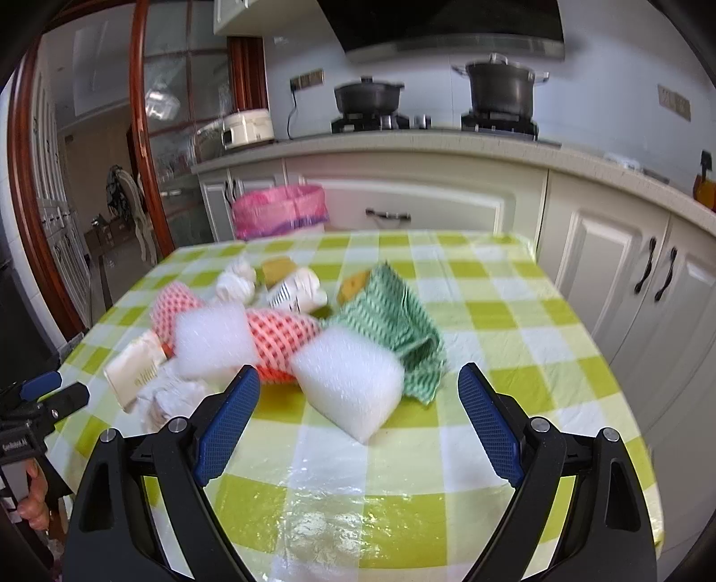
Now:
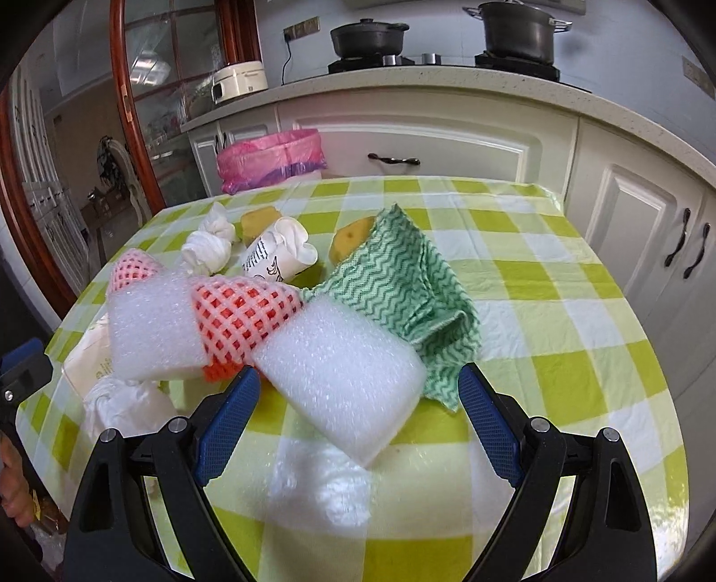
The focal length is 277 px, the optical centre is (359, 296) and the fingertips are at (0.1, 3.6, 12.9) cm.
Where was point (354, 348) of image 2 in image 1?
[357, 354]
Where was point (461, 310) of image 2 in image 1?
[430, 335]
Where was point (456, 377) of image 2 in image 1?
[428, 381]
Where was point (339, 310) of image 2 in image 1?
[347, 332]
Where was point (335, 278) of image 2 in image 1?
[342, 313]
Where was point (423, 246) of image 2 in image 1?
[404, 293]
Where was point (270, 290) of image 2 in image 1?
[299, 319]
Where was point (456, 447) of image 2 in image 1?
[429, 430]
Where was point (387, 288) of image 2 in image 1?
[379, 321]
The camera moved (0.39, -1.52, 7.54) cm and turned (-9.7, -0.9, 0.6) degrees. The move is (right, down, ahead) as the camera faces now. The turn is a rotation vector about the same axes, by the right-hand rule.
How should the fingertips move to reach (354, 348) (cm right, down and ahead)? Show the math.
Match in image 1: (357, 354)
Lens distortion: small
Corrected for the turn = (357, 354) rotated by (9.7, 0.9, -0.6) degrees = (362, 306)
Disparity in y = 306 - 348 = -42 px
Pixels from centre = 306 - 296 = 10 px
Depth = (focal length * move down - pixels from centre * move ahead) / disparity = (277 * (-1.52) - 10 * 7.54) / (-42) = (-421.04 - 75.4) / (-42) = -496.44 / (-42) = 11.8 cm
Right of the camera = (x - centre x) * depth / focal length = (354 - 359) * 11.8 / 277 = -0.2 cm
Down from the camera = (y - centre y) * depth / focal length = (348 - 296) * 11.8 / 277 = 2.2 cm
From the fingertips = (right, down, depth) - fingertips = (-0.2, 2.2, 11.8) - (0.1, 3.6, 12.9) = (-0.3, -1.4, -1.1) cm
If I closed now, would that point be between the fingertips? maybe
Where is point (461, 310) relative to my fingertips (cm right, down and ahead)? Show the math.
Match in image 1: (430, 335)
Lens distortion: too large to triangulate
Estimated depth: about 15.7 cm
Right of the camera: about 6.1 cm
Down from the camera: about 0.9 cm
From the fingertips = (right, down, depth) - fingertips = (6.1, 0.9, 15.7) - (0.1, 3.6, 12.9) = (6.0, -2.7, 2.8) cm
If I closed now, would that point be between the fingertips? no
